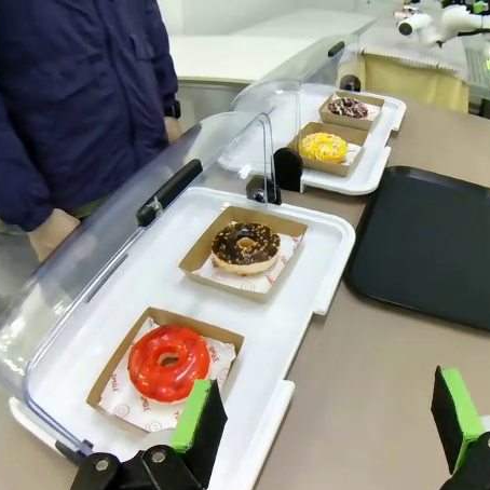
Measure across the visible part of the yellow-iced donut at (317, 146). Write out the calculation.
Actual size ~ 8.8 cm
Edges: (301, 142), (347, 151)
Size in the image = sqrt((347 - 301)**2 + (151 - 142)**2) = 47 px
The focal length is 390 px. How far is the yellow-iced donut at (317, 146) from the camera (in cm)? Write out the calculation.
Depth = focal length * actual size / size in the image = 390 * 8.8 / 47 = 73.0 cm
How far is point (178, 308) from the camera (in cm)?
48.7
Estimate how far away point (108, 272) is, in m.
0.28
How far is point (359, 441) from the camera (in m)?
0.37
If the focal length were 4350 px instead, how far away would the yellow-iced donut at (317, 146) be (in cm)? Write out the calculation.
Depth = focal length * actual size / size in the image = 4350 * 8.8 / 47 = 814.5 cm
